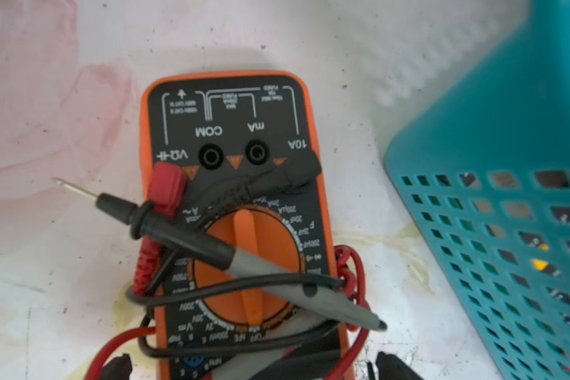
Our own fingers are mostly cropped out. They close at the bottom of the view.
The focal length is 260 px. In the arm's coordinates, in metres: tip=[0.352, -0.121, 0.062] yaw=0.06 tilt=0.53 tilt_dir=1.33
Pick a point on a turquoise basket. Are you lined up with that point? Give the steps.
Turquoise basket: pixel (529, 200)
Spot straight below the gripper: (254, 370)
Error right in the picture ≈ 0.076 m
Error up in the picture ≈ 0.056 m
Picture right, in the arm's axes = (cos(yaw), sin(yaw)) = (cos(0.06), sin(0.06)) = (0.998, 0.060)
Picture up, in the arm's axes = (-sin(yaw), cos(yaw)) = (-0.060, 0.998)
Move = error right · picture right + error up · picture up = 0.076 · (0.998, 0.060) + 0.056 · (-0.060, 0.998) = (0.072, 0.060) m
New position = tip + move = (0.352, -0.121) + (0.072, 0.060) = (0.424, -0.061) m
Length of the move = √(0.072² + 0.060²) = 0.094 m
Lined up (within 0.02 m)? 0.094 ≥ 0.02, so no
